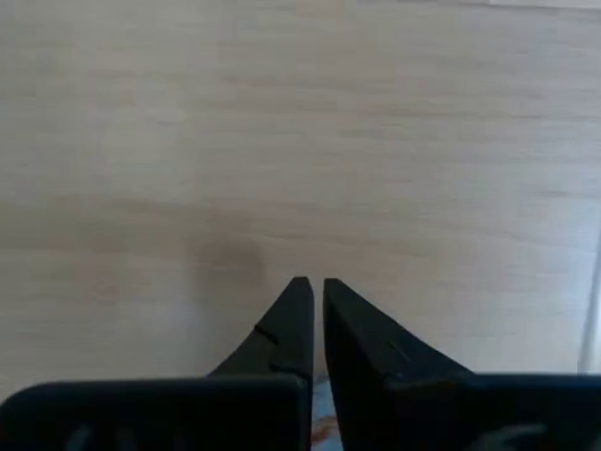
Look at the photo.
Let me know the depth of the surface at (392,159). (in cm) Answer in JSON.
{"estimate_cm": 12.7}

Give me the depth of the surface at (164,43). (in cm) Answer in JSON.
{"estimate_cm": 10.9}

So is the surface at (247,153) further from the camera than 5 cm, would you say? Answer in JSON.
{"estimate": true}

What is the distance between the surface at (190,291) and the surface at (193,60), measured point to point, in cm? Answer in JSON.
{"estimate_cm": 6.7}

